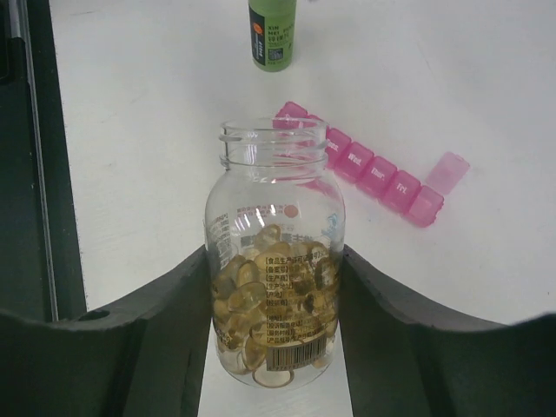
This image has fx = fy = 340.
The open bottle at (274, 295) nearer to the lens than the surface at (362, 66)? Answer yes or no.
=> yes
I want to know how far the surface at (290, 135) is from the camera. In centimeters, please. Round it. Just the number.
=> 11
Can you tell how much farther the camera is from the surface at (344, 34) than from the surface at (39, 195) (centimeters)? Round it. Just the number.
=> 7
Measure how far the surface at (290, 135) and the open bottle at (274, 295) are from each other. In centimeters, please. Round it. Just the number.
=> 5
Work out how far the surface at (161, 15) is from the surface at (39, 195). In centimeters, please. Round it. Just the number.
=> 27
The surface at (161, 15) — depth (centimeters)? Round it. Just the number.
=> 43
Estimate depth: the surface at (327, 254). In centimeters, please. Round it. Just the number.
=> 11
